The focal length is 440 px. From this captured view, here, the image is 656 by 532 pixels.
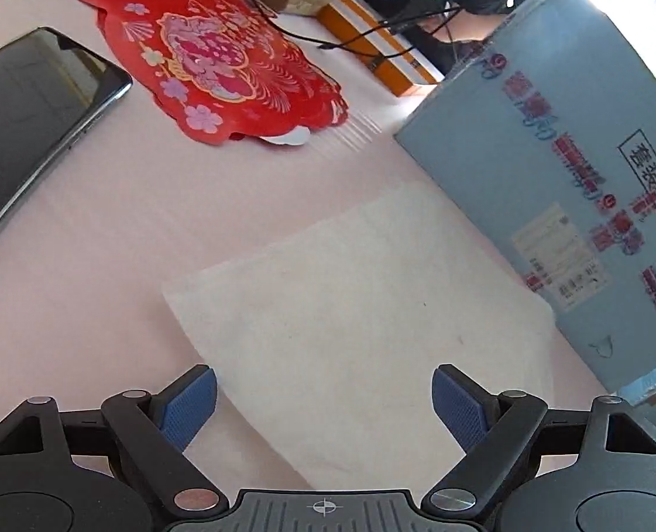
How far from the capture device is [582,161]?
1.333ft

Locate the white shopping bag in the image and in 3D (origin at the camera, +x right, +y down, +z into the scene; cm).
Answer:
[366, 306], at (2.4, 2.5, 27.2)

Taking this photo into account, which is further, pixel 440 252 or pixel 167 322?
pixel 440 252

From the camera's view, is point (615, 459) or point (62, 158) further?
point (62, 158)

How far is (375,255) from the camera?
1.026ft

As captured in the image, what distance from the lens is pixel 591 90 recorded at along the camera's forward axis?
1.207 ft

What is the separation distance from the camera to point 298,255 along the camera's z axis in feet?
0.84

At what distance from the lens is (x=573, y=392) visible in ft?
1.42

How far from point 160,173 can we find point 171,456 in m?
0.18

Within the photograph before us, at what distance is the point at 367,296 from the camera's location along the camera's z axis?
0.913ft

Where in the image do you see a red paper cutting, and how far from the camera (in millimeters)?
(220, 67), 315 millimeters

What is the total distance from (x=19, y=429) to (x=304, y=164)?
0.28m

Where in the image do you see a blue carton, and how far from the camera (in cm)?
(612, 213), 41.7 cm

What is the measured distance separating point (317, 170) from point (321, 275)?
0.10m

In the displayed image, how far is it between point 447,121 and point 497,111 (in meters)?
0.06

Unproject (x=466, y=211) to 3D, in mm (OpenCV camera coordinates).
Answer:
(159, -63, 485)

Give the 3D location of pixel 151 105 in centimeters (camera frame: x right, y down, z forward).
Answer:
(-11.0, -10.0, 24.4)

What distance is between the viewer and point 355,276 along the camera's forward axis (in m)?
0.28

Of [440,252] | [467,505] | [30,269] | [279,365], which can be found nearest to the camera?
[467,505]

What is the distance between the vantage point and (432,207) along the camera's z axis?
434 millimetres
